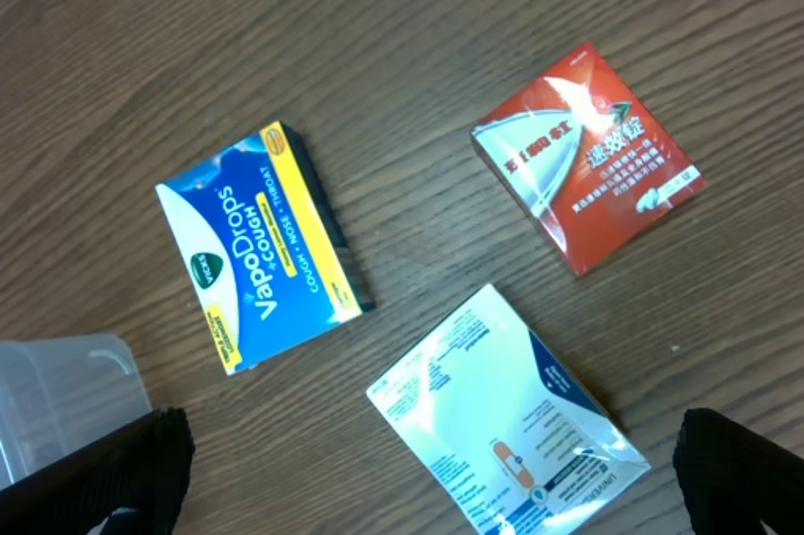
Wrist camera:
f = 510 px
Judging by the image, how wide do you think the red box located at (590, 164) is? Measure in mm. 71 mm
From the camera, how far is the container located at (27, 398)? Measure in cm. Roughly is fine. 23 cm
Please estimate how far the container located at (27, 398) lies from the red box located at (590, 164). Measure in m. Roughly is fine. 0.28 m
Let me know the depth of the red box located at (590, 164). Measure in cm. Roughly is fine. 24 cm
